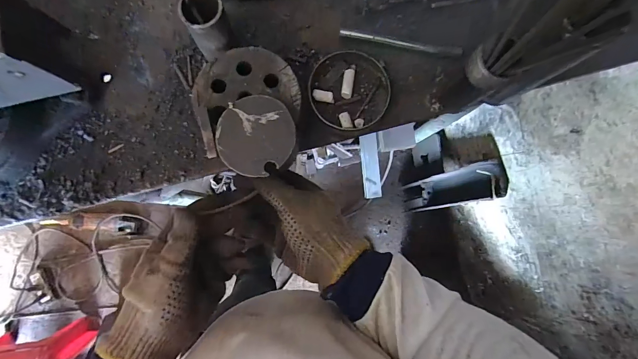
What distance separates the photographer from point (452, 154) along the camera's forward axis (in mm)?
1069

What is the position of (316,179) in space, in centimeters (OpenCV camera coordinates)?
(-0.9, 0.0, 124.8)

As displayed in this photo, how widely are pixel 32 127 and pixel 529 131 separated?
855 millimetres

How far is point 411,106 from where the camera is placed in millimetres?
376

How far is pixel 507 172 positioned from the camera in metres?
0.814

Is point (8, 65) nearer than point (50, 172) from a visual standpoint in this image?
Yes

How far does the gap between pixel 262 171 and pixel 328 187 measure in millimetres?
979

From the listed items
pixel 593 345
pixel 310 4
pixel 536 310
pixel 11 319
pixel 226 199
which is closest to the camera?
pixel 226 199

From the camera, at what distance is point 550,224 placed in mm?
722

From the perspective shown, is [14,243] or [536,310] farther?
[14,243]

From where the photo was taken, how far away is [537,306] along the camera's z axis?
0.836 metres

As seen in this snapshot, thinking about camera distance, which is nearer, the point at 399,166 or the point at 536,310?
the point at 536,310

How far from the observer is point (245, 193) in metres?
0.333

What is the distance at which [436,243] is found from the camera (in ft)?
4.309

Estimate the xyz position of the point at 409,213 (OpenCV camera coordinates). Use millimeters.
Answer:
(347, 130, 1233)

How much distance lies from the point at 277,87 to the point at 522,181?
70.1cm

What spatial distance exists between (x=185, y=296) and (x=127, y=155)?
175mm

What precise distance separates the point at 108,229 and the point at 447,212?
50.29 inches

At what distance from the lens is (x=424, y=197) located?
108.7cm

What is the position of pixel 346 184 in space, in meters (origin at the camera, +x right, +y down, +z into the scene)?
(0.106, 0.020, 1.247)

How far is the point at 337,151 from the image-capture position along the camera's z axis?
1.118m

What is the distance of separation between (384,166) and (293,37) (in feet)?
2.518

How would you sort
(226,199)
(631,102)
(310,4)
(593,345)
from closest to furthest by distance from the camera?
(226,199) < (310,4) < (631,102) < (593,345)
